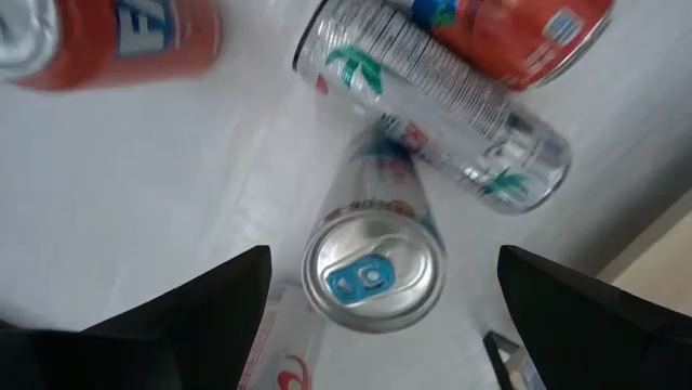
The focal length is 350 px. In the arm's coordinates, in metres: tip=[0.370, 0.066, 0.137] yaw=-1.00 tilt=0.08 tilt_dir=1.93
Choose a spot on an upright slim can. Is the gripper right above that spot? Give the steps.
Upright slim can: pixel (372, 269)
Spot straight below the gripper: (380, 238)
Offset right in the image: about -0.003 m
Offset up in the image: about -0.012 m
Image right, in the arm's axes = (cos(yaw), sin(yaw)) = (cos(-1.00), sin(-1.00)) = (0.540, -0.841)
Image up, in the arm's axes = (-sin(yaw), cos(yaw)) = (0.841, 0.540)
Move = offset right * image right + offset up * image up = -0.003 * (0.540, -0.841) + (-0.012) * (0.841, 0.540) = (-0.012, -0.004) m
Target = tip + move = (0.370, 0.066) + (-0.012, -0.004) = (0.358, 0.062) m
Distance to move = sqrt((-0.012)^2 + (-0.004)^2) = 0.013 m
Lined up (within 0.02 m)? 0.013 < 0.02, so yes
